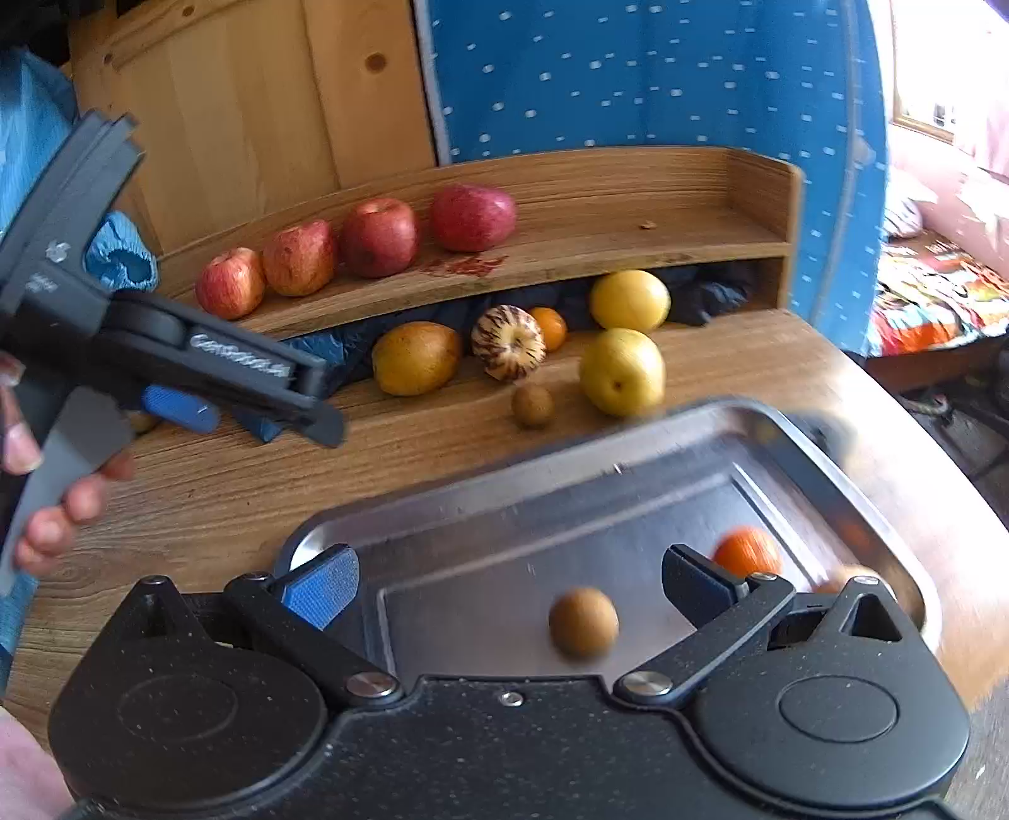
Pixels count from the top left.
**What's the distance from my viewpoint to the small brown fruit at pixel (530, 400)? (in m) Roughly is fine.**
0.29 m.

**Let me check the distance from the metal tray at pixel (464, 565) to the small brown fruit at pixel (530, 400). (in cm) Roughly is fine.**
11 cm.

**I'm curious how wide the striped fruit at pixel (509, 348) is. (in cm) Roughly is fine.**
5 cm.

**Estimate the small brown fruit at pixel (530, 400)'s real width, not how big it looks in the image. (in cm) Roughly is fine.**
3 cm.

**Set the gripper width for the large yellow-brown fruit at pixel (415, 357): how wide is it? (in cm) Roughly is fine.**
6 cm.

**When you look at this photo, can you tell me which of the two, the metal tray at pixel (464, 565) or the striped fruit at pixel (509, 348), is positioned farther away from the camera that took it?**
The striped fruit.

